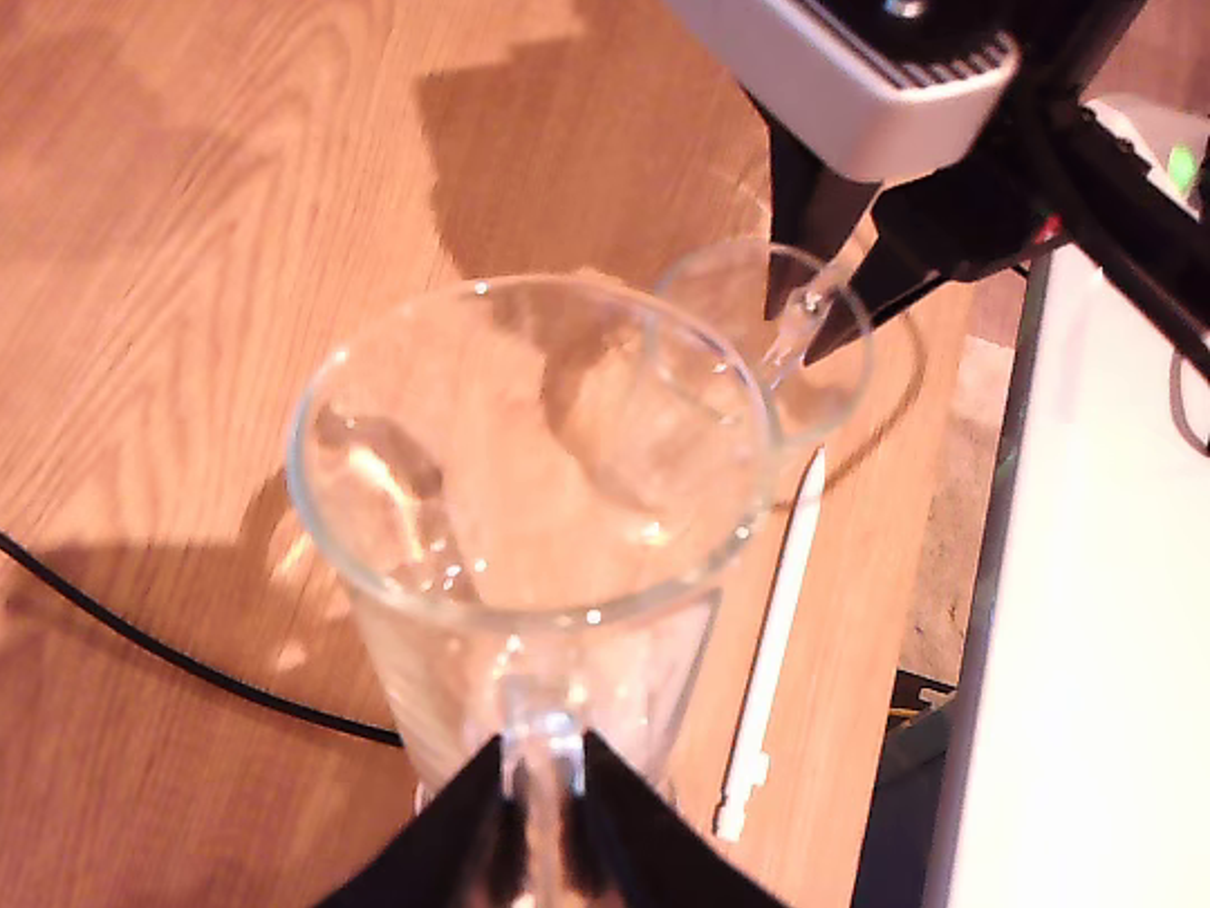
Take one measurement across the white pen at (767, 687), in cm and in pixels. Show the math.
True size ≈ 14.6 cm
Opposite edges: (730, 839), (824, 460)
Apparent size = √((824 - 730)² + (839 - 460)²) = 390 px
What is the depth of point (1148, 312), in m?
0.220
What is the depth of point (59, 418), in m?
0.365
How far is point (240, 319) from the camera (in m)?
0.384
